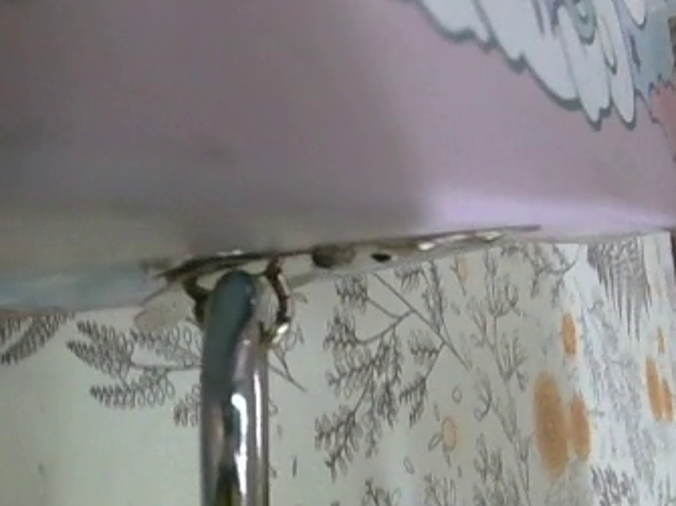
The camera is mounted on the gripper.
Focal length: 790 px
### Along the optical axis, what's the offset from the spot at [335, 345] to the spot at [642, 478]?
Looks like 251 millimetres.

### Along the optical axis, what's the offset from the spot at [588, 408] to the spot at [628, 361]?
Looks like 86 millimetres.

### Along the optical axis, what's the offset from the spot at [130, 484] to the spot at [309, 422]?
Looks like 47 millimetres.

### Estimate how far from the lens the spot at [350, 303] is.
It's about 186 millimetres away.

### How far does the spot at [642, 478] sit from the spot at [309, 422]?
Roughly 324 millimetres.

